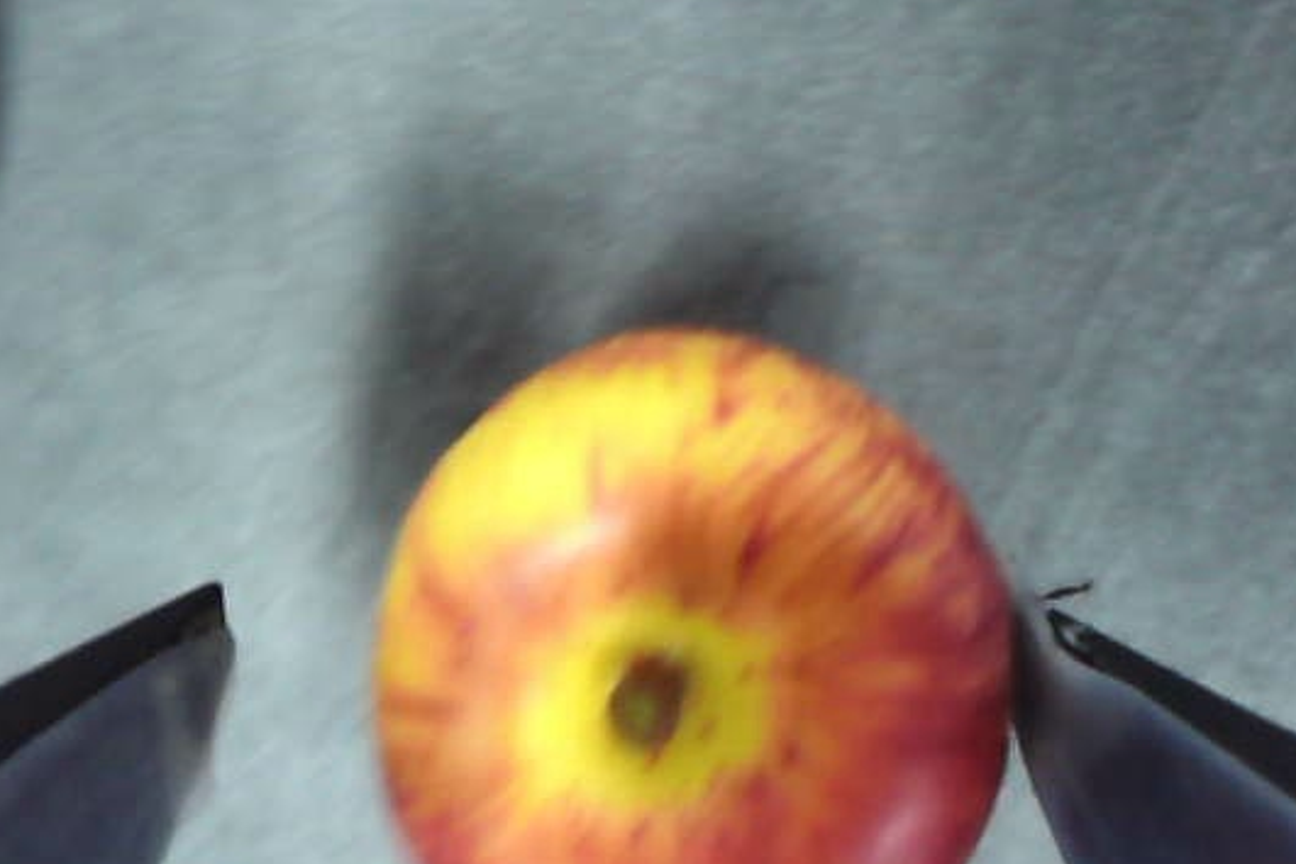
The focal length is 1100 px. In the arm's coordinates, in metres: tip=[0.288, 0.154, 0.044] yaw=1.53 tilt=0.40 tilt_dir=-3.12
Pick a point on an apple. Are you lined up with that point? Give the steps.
Apple: pixel (691, 665)
Spot straight below the gripper: (623, 616)
Offset right in the image ~ 0.007 m
Offset up in the image ~ -0.001 m
Image right, in the arm's axes = (cos(yaw), sin(yaw)) = (cos(1.53), sin(1.53)) = (0.041, 0.999)
Image up, in the arm's axes = (-sin(yaw), cos(yaw)) = (-0.999, 0.041)
Move = offset right * image right + offset up * image up = 0.007 * (0.041, 0.999) + (-0.001) * (-0.999, 0.041) = (0.001, 0.007) m
Target = tip + move = (0.288, 0.154) + (0.001, 0.007) = (0.289, 0.161) m
Length of the move = sqrt(0.001**2 + 0.007**2) = 0.007 m
Lined up (within 0.02 m)? 0.007 < 0.02, so yes
